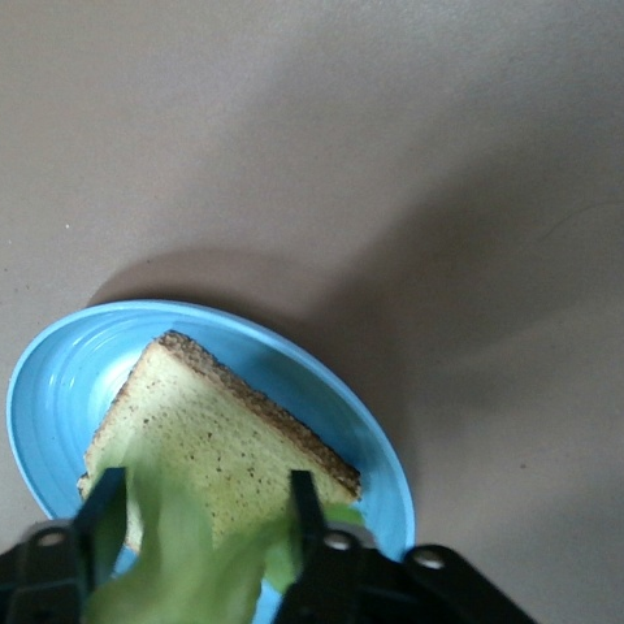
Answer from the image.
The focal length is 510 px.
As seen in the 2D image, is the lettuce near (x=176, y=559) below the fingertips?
yes
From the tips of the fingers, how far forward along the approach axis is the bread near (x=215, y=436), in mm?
49 mm
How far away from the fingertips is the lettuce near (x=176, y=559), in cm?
2.1 cm
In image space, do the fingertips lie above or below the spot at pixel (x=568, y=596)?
above
